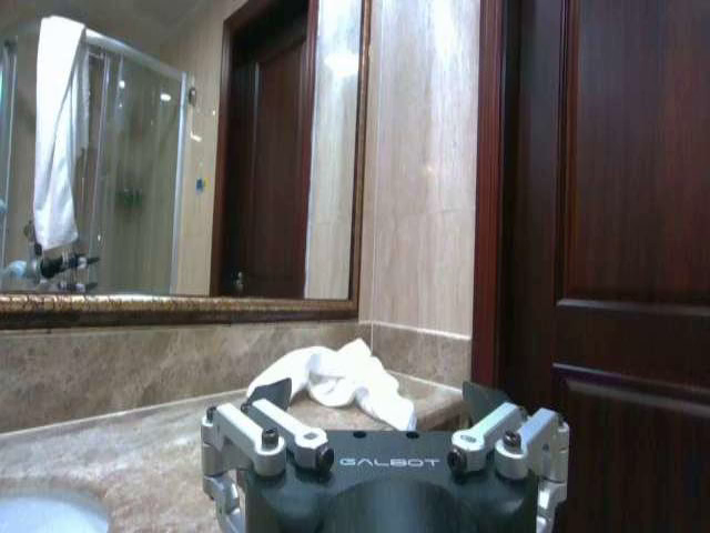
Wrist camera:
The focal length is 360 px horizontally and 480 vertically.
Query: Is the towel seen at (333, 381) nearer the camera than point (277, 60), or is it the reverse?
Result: Depth-wise, of the towel seen at (333, 381) and point (277, 60), the nearer is the towel seen at (333, 381).
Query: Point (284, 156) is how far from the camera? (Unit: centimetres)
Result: Point (284, 156) has a depth from the camera of 179.3 centimetres.
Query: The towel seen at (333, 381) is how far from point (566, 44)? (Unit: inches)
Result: The 3D distance between point (566, 44) and the towel seen at (333, 381) comes to 38.3 inches.
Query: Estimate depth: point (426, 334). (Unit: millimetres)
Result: Point (426, 334) lies at roughly 1148 millimetres from the camera.
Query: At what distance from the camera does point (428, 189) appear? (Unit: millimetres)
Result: Along the camera's viewing axis, point (428, 189) is 1195 millimetres out.
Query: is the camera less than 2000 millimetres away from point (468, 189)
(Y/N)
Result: Y.
